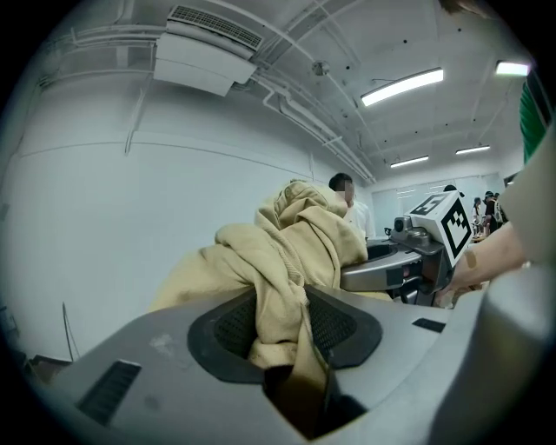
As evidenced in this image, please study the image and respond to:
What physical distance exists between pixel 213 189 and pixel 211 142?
53.6 cm

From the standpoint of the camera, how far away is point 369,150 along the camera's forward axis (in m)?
3.58

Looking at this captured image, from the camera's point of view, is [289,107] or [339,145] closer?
[289,107]

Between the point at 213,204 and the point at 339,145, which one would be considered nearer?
the point at 213,204

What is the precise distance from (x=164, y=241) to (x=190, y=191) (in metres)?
0.50

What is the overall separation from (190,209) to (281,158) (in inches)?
57.14

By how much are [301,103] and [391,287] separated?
2833mm

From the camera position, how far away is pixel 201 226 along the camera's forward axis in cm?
110.8

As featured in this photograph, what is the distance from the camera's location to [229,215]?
1305mm

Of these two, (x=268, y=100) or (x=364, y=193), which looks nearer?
(x=268, y=100)

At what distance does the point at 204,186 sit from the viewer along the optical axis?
114.8cm

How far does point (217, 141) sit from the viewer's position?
4.070ft

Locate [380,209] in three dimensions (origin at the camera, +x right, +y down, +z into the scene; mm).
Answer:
(3880, -453, 4301)

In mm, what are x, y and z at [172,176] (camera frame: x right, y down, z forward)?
(-963, -411, 950)

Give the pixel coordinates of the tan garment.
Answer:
[295,253]

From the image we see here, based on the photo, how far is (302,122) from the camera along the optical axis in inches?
62.09

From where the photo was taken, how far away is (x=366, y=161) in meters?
3.97

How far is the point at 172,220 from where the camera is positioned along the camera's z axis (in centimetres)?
94.6
